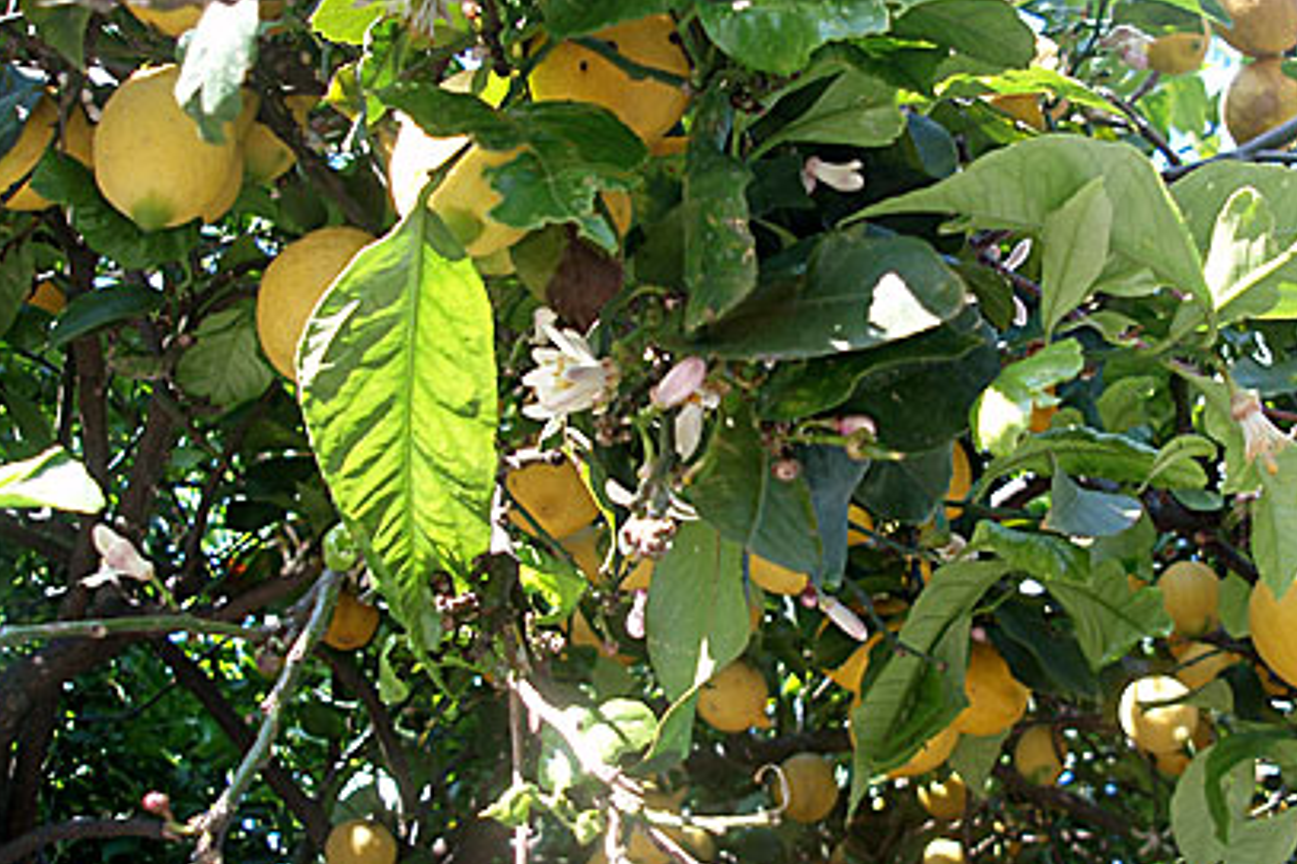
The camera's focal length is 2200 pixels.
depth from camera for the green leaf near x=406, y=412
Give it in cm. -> 76.6
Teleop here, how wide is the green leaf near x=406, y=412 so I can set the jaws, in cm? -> 6.7
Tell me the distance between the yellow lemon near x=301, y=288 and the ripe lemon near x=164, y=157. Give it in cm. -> 7.4
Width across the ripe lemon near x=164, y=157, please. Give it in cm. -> 6.2
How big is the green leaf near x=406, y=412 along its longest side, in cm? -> 14.9
